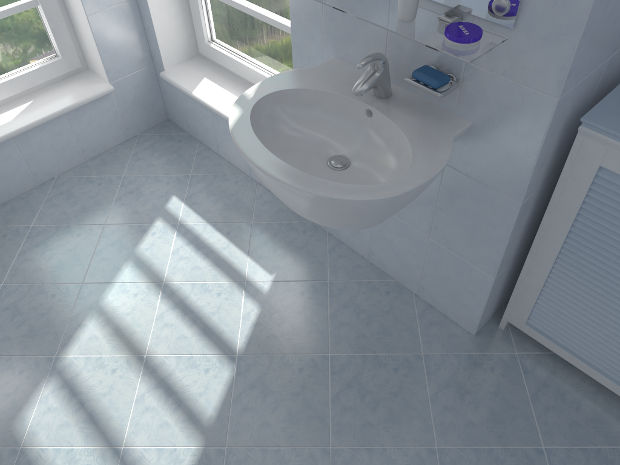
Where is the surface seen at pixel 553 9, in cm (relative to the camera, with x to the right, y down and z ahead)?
(51, -47, 113)

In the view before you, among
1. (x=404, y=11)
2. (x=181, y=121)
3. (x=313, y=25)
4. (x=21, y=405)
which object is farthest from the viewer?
(x=181, y=121)

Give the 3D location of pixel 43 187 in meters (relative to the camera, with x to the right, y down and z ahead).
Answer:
(-1.29, -0.22, 2.60)

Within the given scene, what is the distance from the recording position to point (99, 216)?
2.45 m

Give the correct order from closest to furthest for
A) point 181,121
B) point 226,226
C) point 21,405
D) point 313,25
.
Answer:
point 313,25
point 21,405
point 226,226
point 181,121

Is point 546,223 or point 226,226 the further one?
point 226,226

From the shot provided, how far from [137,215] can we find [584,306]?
1839 millimetres

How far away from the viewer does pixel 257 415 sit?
1.78 metres

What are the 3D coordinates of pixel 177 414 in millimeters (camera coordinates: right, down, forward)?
(-441, 607, 1791)

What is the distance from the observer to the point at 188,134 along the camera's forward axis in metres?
2.86

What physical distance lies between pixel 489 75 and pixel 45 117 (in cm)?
198

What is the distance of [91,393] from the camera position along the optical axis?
6.08 feet

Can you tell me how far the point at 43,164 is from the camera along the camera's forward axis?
8.43ft

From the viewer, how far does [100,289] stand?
216 cm

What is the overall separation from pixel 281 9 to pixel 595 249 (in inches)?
56.0

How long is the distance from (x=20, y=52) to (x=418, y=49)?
191 centimetres

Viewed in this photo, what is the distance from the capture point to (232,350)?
1.95 m

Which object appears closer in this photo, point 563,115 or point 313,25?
point 563,115

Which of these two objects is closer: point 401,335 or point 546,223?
point 546,223

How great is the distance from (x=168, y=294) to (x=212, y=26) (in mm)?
1282

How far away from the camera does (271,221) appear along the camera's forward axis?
2393 mm

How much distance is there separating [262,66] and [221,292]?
1.02m

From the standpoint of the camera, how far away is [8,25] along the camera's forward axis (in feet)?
7.68
